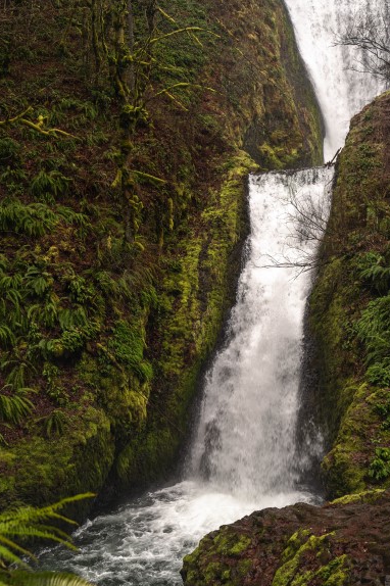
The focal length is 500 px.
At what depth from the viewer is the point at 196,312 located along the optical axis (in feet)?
38.7

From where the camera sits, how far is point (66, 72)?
13878 mm

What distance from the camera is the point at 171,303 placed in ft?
38.4

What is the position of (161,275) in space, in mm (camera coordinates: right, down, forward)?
(-791, -421, 11991)

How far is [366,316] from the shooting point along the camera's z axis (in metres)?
9.57

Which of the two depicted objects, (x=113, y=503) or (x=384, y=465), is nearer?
(x=384, y=465)

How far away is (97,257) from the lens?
1037 centimetres

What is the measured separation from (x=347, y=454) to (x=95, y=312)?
5195 millimetres

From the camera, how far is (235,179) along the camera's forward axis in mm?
14282

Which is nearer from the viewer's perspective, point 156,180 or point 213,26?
point 156,180

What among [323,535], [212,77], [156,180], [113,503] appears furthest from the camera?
[212,77]

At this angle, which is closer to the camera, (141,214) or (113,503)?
(113,503)

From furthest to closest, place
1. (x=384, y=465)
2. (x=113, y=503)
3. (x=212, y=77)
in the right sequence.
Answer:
(x=212, y=77) > (x=113, y=503) > (x=384, y=465)

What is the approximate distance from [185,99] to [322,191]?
17.9 ft

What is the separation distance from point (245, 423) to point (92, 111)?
28.0ft

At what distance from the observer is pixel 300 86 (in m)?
23.1

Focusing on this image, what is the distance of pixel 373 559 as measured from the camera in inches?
156

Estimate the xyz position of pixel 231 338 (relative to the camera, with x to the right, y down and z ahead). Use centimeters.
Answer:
(88, 111, 1212)

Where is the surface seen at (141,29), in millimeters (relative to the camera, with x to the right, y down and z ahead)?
(-1834, -9035, 17502)

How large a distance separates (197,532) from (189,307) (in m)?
5.02

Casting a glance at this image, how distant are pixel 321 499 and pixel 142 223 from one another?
23.9ft

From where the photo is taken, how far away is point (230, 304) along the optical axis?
1263cm

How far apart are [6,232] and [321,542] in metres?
8.04
